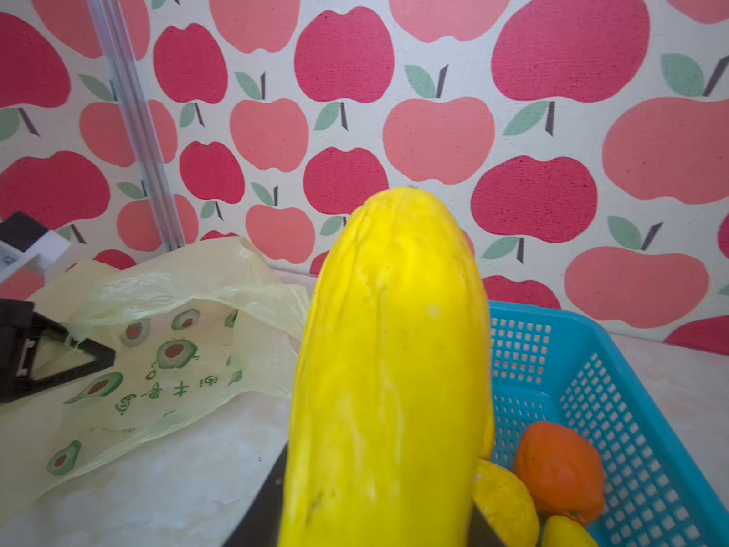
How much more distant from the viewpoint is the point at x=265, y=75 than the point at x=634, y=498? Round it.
31 cm
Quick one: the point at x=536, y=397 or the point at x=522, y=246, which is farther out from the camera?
the point at x=522, y=246
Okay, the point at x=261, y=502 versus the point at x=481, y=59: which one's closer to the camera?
the point at x=261, y=502
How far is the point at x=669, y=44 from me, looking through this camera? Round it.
38 cm
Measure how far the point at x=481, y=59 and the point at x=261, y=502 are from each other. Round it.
56 cm
